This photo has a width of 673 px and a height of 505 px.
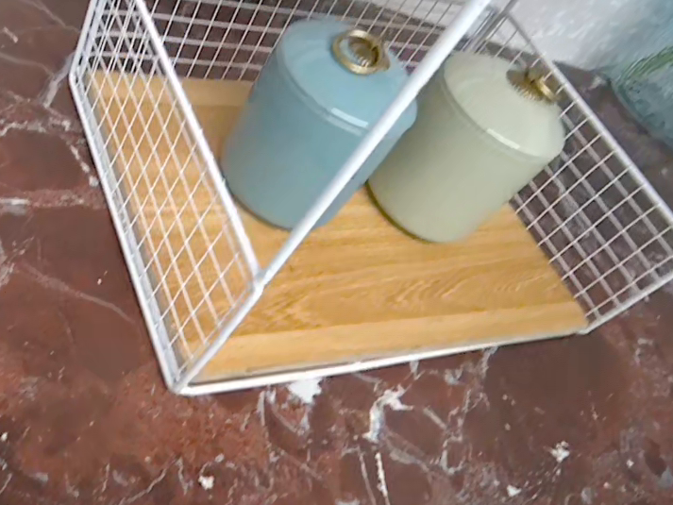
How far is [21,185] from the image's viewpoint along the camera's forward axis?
0.960 feet

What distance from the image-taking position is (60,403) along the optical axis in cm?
24.2

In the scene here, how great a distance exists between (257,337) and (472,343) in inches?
5.53

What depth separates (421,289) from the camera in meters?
0.398

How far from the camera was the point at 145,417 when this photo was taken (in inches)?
10.33

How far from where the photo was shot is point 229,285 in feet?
1.042

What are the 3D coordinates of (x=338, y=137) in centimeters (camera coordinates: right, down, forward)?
(-0.3, -4.9, 31.2)

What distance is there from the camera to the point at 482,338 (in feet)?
1.325

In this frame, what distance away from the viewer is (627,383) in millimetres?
481

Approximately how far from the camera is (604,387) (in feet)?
1.522

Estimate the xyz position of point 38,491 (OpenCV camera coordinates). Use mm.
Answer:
(-111, 86, 216)

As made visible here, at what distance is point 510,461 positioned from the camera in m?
0.377

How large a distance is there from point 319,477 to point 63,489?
121mm

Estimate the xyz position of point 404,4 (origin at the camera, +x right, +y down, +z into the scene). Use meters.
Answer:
(0.051, -0.214, 0.661)

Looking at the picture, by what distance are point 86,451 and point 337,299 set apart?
0.161 meters
